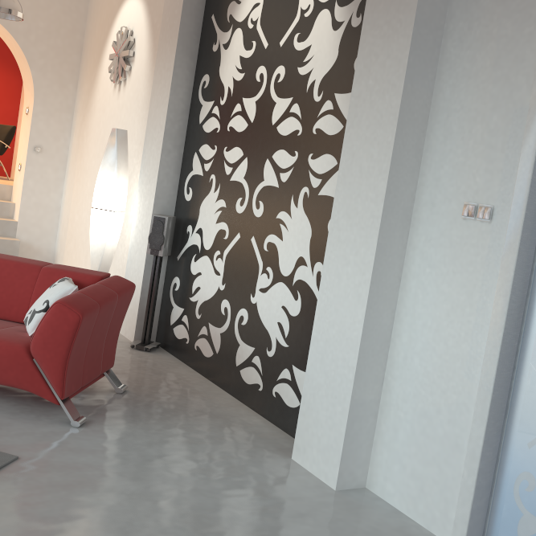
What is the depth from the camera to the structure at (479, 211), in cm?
325.4
